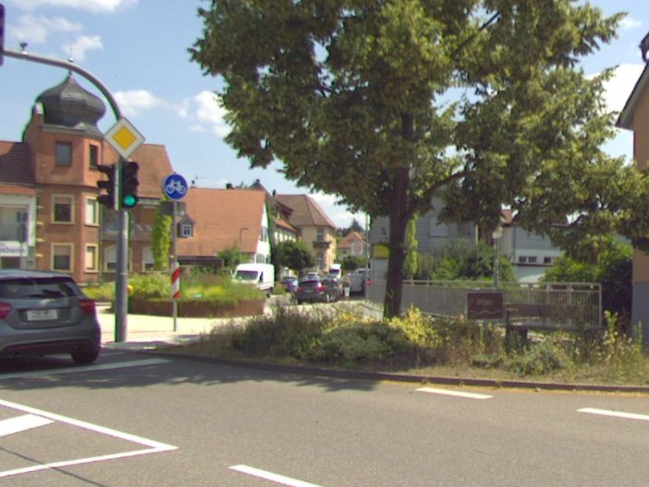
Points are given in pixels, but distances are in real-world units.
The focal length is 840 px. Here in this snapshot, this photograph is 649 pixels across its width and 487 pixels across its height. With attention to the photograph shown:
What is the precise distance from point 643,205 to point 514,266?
47468 millimetres

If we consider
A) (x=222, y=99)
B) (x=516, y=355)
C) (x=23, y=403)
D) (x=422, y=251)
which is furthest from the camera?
(x=422, y=251)

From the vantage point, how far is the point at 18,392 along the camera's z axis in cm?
1120

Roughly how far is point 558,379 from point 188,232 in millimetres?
69706

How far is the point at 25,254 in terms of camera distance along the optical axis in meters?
53.3

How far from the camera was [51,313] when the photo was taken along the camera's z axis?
12099mm

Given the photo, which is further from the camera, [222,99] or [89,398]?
[222,99]

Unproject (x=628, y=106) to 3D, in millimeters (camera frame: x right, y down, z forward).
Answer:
(6609, -2924, 17490)

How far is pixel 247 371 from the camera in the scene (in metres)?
12.7

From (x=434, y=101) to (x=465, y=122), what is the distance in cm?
115

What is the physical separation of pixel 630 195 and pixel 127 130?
9781mm

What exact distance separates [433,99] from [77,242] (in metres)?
44.8

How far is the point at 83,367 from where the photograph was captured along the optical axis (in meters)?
13.7

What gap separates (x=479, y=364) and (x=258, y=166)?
7.24 metres

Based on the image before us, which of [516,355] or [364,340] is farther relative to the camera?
[364,340]

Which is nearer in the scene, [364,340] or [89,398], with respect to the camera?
[89,398]

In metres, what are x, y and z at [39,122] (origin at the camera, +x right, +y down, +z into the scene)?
(-16.22, -6.88, 53.73)

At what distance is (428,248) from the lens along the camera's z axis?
5962 centimetres

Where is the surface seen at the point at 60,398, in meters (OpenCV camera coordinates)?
(-2.87, 1.69, 10.18)

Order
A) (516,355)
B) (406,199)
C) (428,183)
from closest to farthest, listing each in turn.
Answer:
(516,355), (406,199), (428,183)

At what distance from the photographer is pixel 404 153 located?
12.7m

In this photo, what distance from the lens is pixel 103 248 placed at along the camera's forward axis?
56521 mm

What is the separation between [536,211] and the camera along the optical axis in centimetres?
1291
